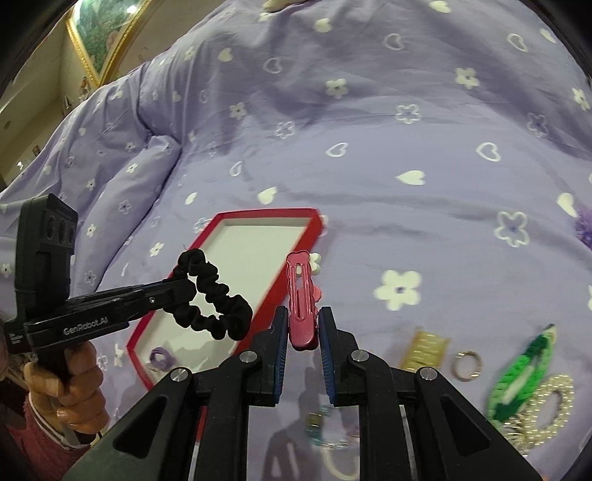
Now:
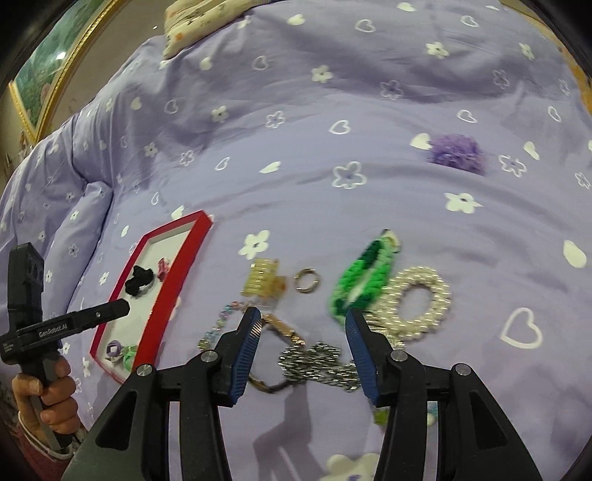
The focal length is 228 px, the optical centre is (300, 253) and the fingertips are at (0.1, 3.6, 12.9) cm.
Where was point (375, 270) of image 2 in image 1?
[534, 372]
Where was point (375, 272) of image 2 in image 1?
[533, 374]
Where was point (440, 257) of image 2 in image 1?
[573, 364]
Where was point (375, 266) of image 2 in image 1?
[534, 367]
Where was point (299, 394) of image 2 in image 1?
out of view
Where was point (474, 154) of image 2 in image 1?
out of view
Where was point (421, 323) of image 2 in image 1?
[549, 434]
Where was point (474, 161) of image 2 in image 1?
out of view
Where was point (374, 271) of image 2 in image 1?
[533, 374]
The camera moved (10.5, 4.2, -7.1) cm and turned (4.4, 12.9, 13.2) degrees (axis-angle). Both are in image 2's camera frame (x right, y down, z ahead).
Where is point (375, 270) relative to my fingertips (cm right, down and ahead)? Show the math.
Match in image 1: (534, 372)
Lens distortion: too large to triangulate
Depth: about 18.1 cm
Right of the camera: about 6.2 cm
Down from the camera: about 1.4 cm
Offset = (right, down, depth) - fingertips = (6.2, 1.4, 18.1) - (0.1, 3.6, 12.9) = (6.1, -2.2, 5.2) cm
Is that point where the fingertips would close? no
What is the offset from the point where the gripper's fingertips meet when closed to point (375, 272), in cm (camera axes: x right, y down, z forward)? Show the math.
Match in image 1: (533, 374)
Lens distortion: too large to triangulate
Depth: about 18.0 cm
Right of the camera: about 6.1 cm
Down from the camera: about 1.5 cm
Offset = (right, down, depth) - fingertips = (6.1, 1.5, 18.0) - (0.1, 3.6, 12.9) = (6.0, -2.1, 5.1) cm
Is that point where the fingertips would close? no
